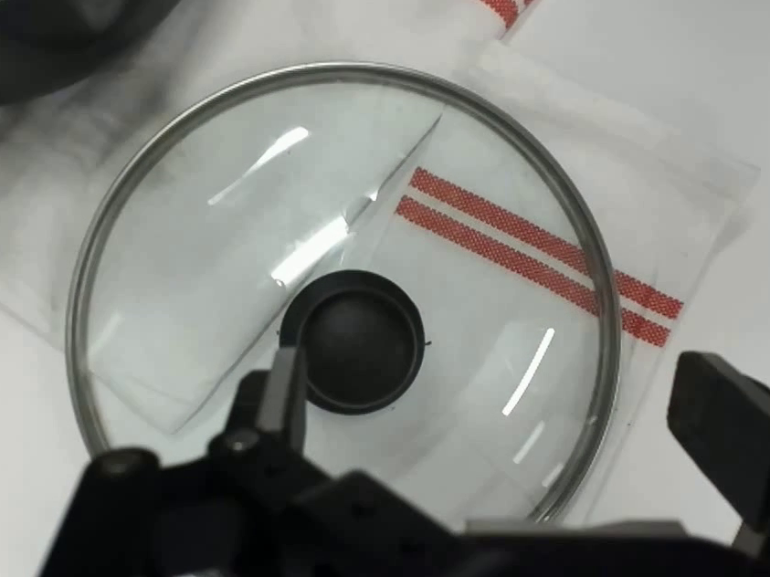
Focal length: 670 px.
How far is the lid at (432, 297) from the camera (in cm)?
30.7
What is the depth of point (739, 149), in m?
0.324
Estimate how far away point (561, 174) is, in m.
0.310
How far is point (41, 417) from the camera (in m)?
0.305
